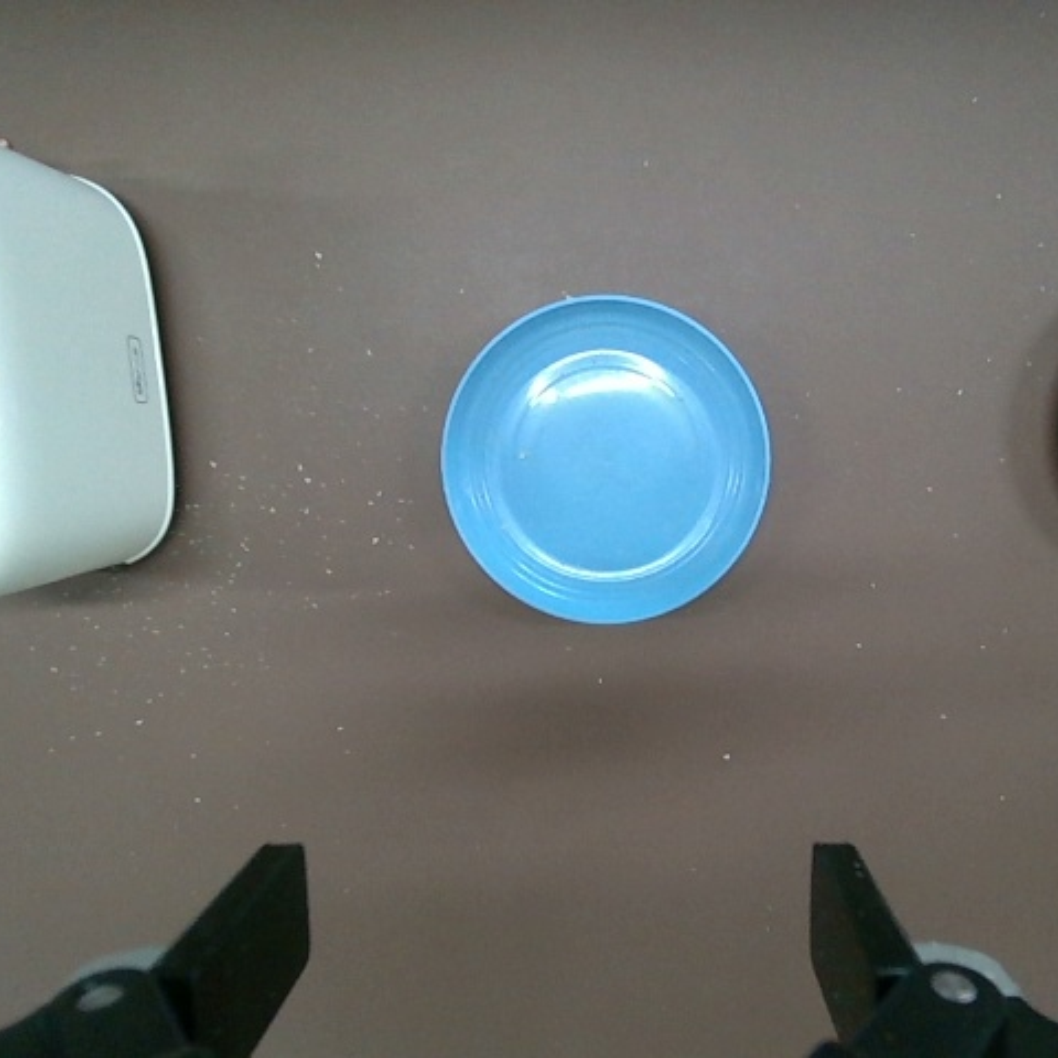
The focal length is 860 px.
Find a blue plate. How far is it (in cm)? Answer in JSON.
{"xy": [605, 441], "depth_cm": 53.3}
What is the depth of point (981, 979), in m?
0.103
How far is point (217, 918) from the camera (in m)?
0.122
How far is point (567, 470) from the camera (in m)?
0.536
